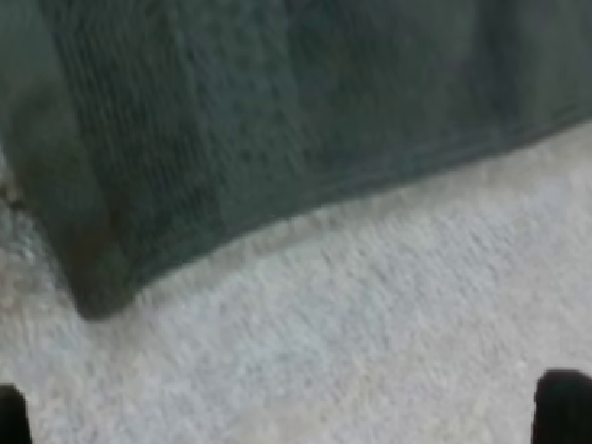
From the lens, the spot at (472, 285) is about 0.258 meters away.
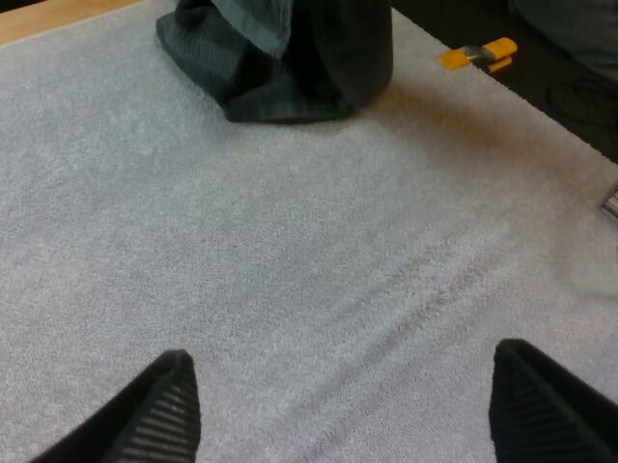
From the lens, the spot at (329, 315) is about 0.473 meters away.
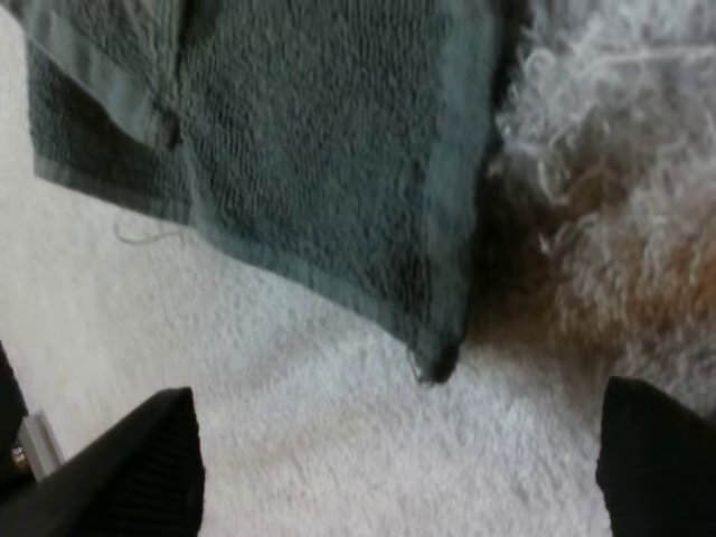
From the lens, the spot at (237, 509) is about 0.283 meters away.
